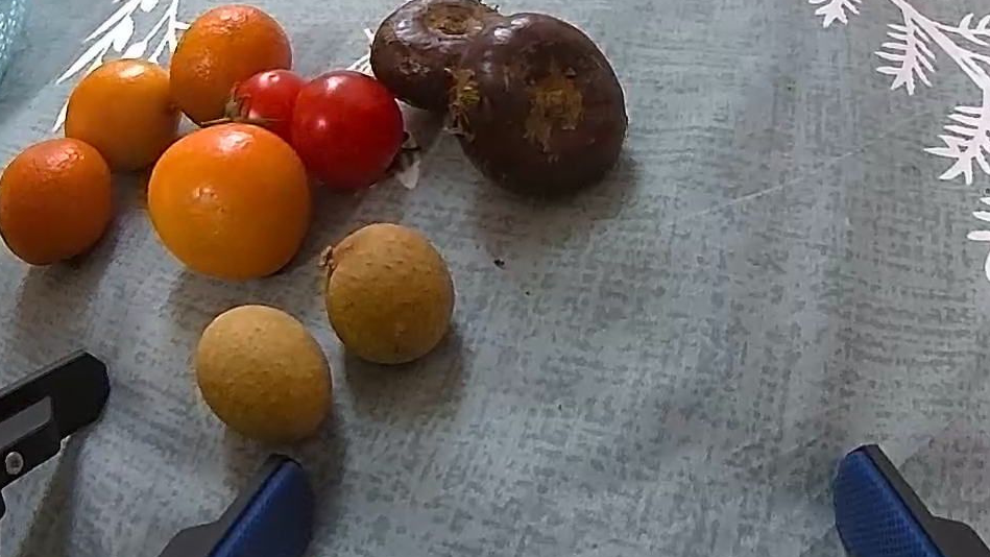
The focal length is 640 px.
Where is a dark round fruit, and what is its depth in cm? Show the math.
Pixel: (539, 121)
Opposite edges: (472, 41), (604, 173)
Apparent size = √((604 - 472)² + (173 - 41)²) = 187 px
True size ≈ 4.3 cm
Depth = focal length · true size / apparent size = 640 · 4.3 / 187 = 14.7 cm
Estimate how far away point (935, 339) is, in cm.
12.2
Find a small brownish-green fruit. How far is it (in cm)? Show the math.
Pixel: (389, 295)
Opposite edges: (384, 223), (395, 363)
Apparent size = √((395 - 384)² + (363 - 223)²) = 140 px
True size ≈ 2.7 cm
Depth = focal length · true size / apparent size = 640 · 2.7 / 140 = 12.3 cm
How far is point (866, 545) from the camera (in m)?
0.09
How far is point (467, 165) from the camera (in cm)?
15.9
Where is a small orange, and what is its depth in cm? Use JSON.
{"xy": [226, 192], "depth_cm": 12.5}
